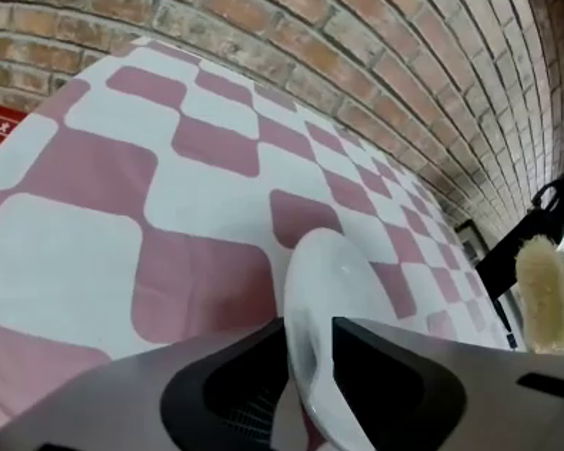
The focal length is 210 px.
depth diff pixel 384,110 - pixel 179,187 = 9.8 inches.
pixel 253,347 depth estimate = 3.1 inches.
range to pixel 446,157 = 20.6 inches.
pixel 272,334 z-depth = 3.5 inches.
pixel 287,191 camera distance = 8.4 inches.
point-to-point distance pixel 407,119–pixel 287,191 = 16.3 inches.
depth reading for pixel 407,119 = 16.4 inches.
